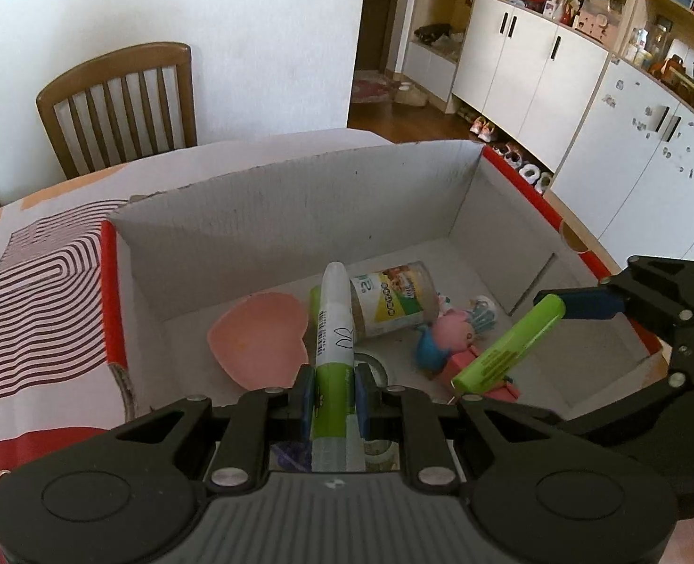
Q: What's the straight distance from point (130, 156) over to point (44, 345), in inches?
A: Around 35.7in.
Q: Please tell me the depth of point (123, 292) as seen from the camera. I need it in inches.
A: About 5.7in from the camera.
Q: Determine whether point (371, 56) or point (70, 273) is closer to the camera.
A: Point (70, 273) is closer.
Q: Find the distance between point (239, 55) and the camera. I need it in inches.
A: About 32.8in from the camera.
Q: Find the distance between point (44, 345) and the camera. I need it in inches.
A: Depth: 8.0in.
